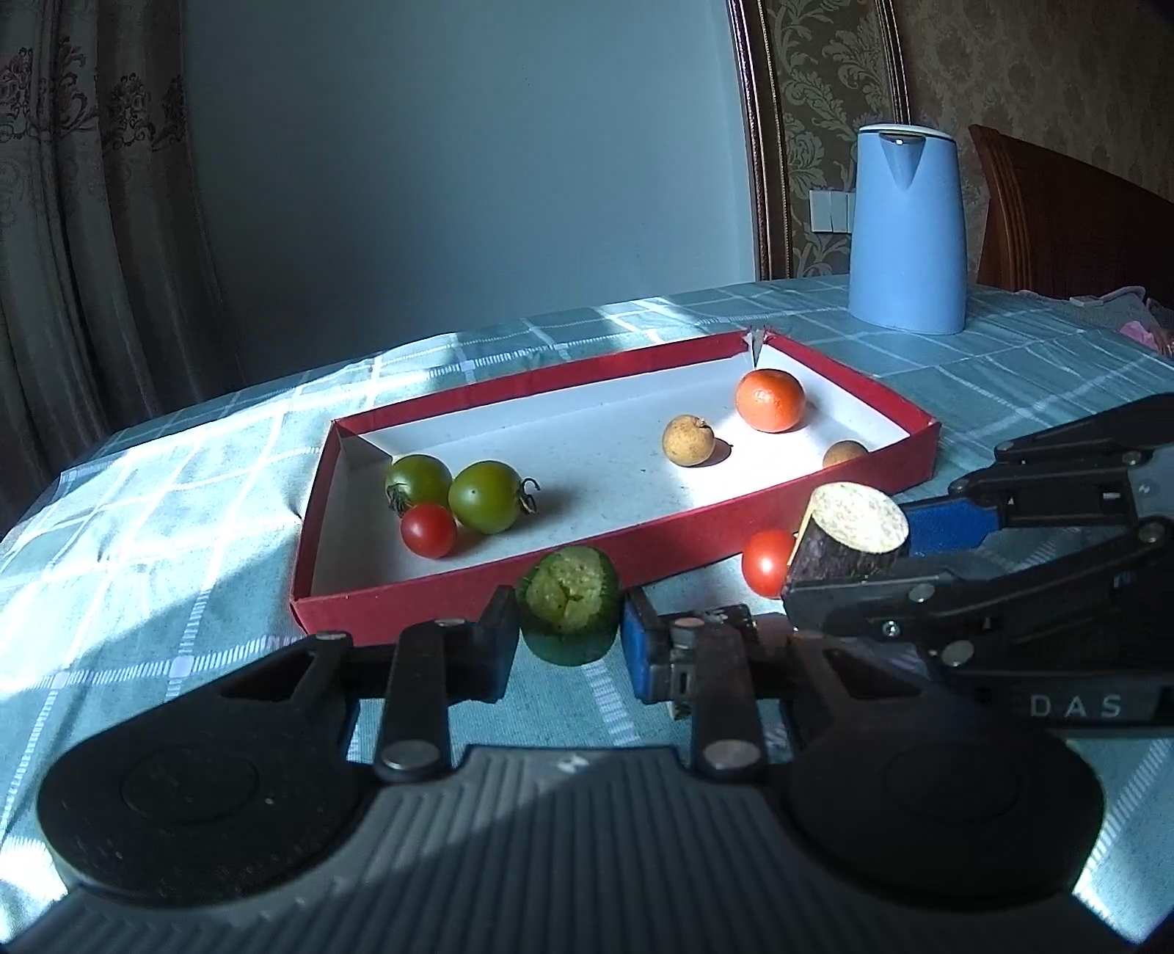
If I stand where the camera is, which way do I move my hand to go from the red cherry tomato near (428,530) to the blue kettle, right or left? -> right
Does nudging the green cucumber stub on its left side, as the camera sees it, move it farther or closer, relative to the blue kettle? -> closer
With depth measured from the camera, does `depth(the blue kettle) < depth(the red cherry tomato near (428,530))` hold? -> no
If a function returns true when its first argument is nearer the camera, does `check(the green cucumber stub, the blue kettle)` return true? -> yes
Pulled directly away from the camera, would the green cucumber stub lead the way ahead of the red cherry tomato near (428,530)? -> no
